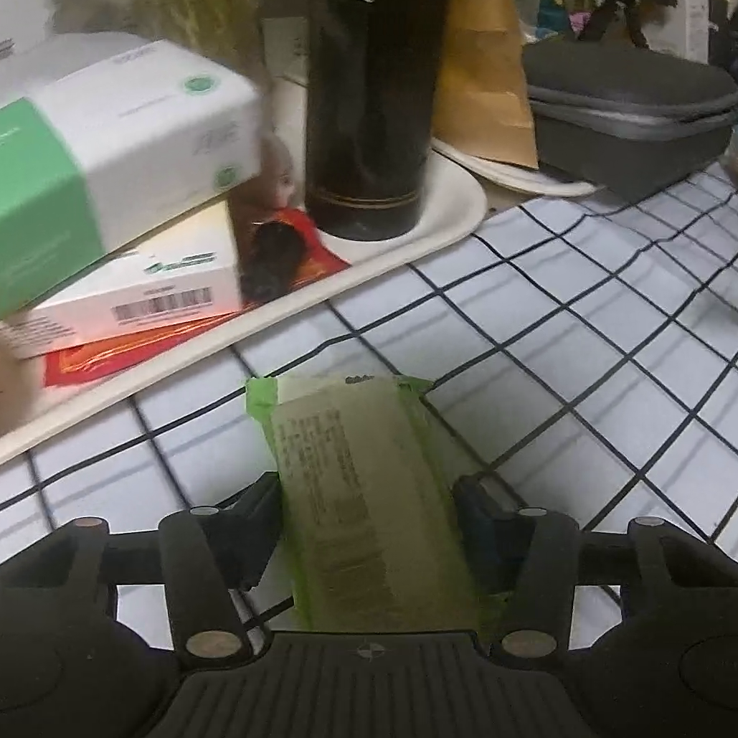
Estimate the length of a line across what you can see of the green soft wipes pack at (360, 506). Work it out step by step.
Physical size ≈ 4.6 cm
Opposite edges: (285, 519), (449, 491)
Apparent size = √((449 - 285)² + (519 - 491)²) = 166 px
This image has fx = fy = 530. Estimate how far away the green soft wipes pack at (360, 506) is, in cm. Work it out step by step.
Distance = focal length · physical size / apparent size = 530 · 4.6 / 166 = 14.7 cm
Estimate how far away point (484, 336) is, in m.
0.224
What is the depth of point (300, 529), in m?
0.139
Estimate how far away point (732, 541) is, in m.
0.160
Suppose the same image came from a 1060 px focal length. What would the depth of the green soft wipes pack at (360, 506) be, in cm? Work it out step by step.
Distance = focal length · physical size / apparent size = 1060 · 4.6 / 166 = 29.4 cm
